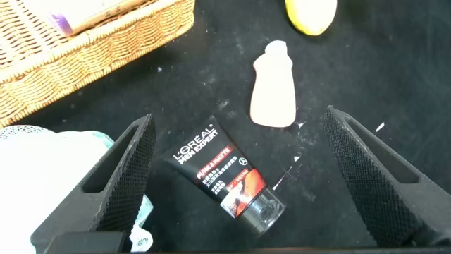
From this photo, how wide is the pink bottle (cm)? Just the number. 5.0
